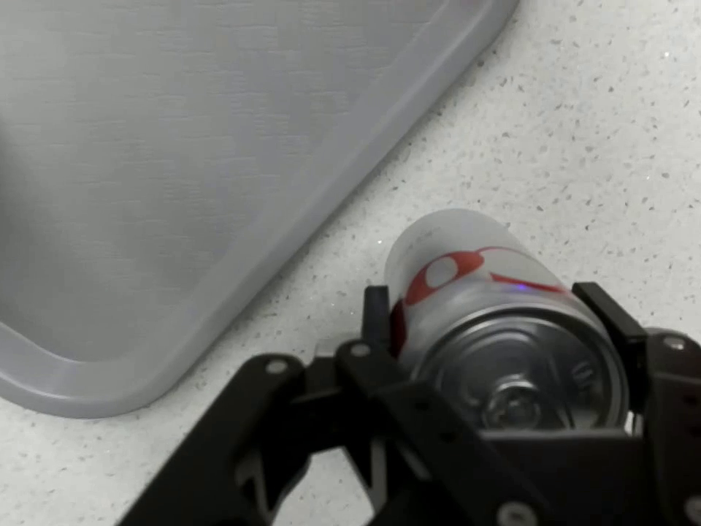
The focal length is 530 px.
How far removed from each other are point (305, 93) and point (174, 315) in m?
0.117

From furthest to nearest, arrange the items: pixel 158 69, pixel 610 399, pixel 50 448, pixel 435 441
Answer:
pixel 50 448
pixel 158 69
pixel 610 399
pixel 435 441

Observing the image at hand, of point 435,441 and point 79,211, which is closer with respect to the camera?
point 435,441

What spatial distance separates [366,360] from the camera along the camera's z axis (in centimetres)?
11.9

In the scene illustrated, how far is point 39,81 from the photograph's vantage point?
212 mm

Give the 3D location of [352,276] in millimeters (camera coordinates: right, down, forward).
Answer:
(1, 6, 245)

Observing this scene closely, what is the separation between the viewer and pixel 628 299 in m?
0.248

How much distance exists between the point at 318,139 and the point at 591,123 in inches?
4.54

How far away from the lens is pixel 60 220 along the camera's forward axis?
23.3cm

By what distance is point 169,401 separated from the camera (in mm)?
270

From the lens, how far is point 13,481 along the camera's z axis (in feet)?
0.941

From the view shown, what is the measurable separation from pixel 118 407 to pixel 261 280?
0.093 metres

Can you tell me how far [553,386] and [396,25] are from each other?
146 millimetres

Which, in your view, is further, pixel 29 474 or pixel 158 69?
pixel 29 474

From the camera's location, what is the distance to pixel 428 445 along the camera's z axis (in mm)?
83

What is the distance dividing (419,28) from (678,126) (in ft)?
0.389

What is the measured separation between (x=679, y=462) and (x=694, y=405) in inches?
0.71

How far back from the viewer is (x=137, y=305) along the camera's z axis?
24.8cm

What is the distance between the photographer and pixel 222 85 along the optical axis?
212mm

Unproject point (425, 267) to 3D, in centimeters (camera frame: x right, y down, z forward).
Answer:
(2.3, 0.1, 15.9)

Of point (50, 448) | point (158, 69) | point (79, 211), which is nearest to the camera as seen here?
point (158, 69)

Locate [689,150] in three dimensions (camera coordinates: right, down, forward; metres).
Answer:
(0.147, -0.049, 0.222)
